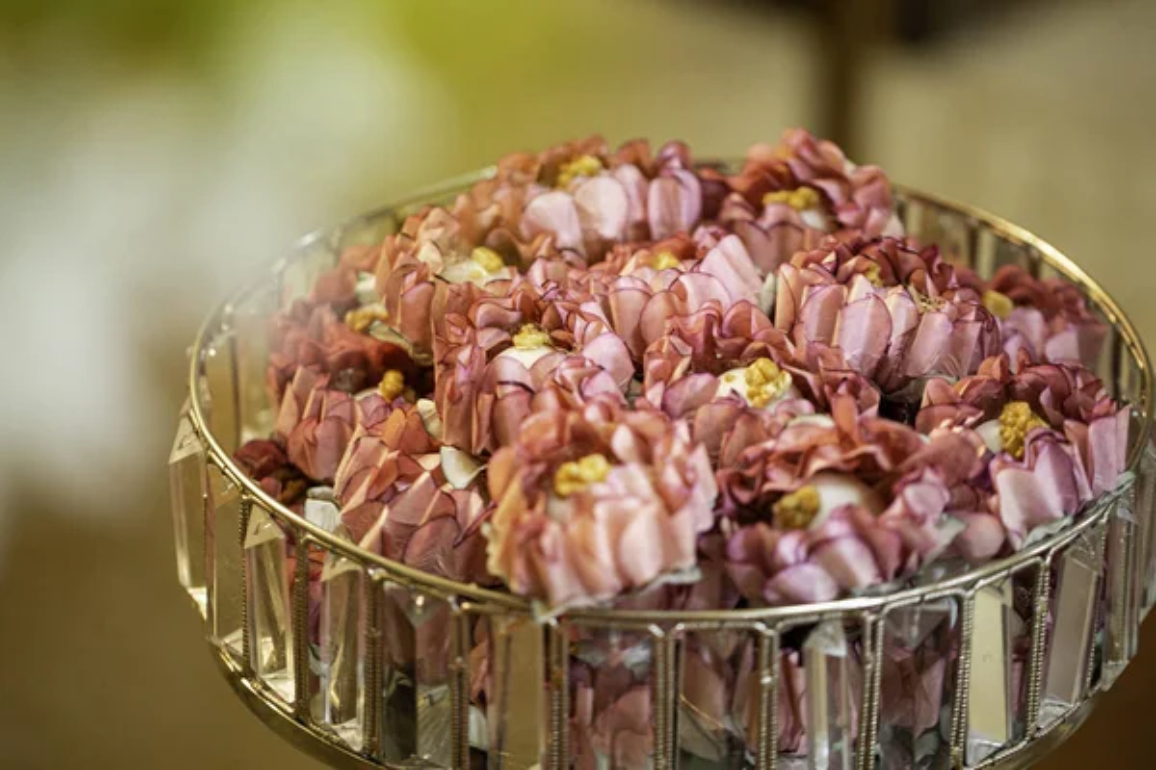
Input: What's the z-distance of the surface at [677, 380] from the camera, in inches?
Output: 21.7
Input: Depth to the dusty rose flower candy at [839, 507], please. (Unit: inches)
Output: 20.6
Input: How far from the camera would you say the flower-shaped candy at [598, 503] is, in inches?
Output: 19.9
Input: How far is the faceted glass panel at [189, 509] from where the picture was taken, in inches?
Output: 23.9
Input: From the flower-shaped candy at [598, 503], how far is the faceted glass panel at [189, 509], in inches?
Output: 5.4
